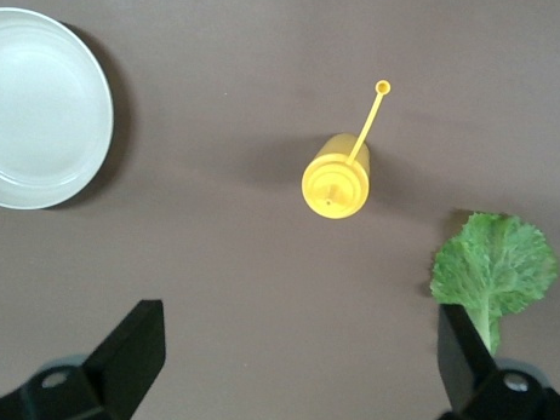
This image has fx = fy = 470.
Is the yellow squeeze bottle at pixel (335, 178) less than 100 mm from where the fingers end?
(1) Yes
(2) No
(2)
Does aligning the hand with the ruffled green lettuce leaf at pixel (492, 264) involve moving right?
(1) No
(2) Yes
(2)
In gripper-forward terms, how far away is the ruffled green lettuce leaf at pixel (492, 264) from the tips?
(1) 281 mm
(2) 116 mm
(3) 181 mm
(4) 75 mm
(1)
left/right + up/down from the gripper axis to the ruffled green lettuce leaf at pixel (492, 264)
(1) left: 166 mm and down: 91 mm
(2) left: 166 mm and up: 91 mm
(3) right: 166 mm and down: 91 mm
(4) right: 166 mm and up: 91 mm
(3)
